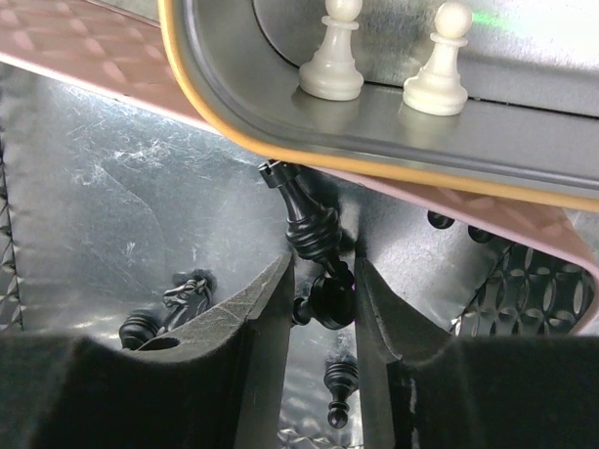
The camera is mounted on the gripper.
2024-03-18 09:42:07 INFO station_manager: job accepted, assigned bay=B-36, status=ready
What's the camera's distance to the black knight at (x=182, y=297)? About 16.0 centimeters
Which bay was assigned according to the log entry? Bay B-36
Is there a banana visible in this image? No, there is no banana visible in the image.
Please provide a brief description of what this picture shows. A black gripper is positioned over black chess pieces lying on a silver surface, beside a pink edge and a metal tray with a yellow-orange rim that holds white chess pieces.
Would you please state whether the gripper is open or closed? The gripper is open, with a visible gap between its fingers.
